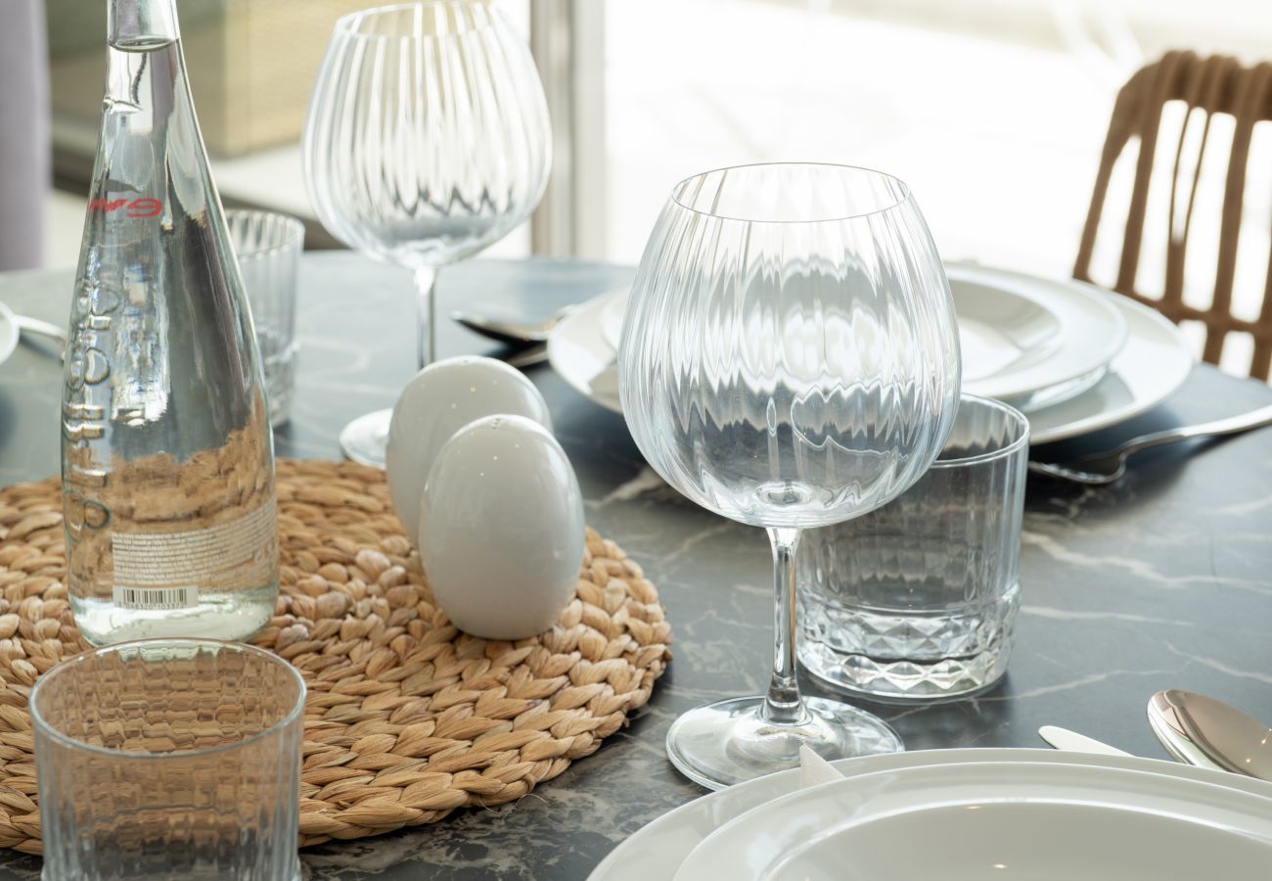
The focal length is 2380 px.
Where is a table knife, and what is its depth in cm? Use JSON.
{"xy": [1076, 741], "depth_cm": 77.3}
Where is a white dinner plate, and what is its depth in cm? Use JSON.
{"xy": [1067, 418], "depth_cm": 103.1}
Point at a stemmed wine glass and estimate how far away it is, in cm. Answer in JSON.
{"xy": [788, 398], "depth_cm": 71.9}
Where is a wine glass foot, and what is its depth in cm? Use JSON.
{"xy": [766, 742], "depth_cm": 77.4}
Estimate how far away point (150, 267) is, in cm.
84.4
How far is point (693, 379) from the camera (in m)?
0.721
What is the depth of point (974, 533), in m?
0.812
